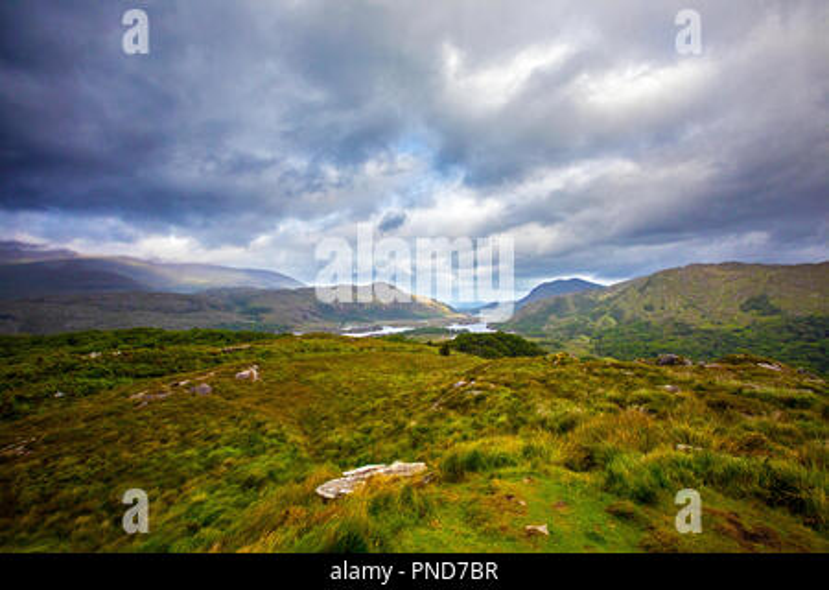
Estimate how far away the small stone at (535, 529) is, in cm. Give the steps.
Edges: (524, 528), (549, 530)
Real size ≈ 33.2 cm
Size in pixels = √((549 − 524)² + (530 − 528)²) = 25 px
Focal length ≈ 290 px
Distance = focal length × real size / size in pixels = 290 × 33.2 / 25 = 385.1 cm
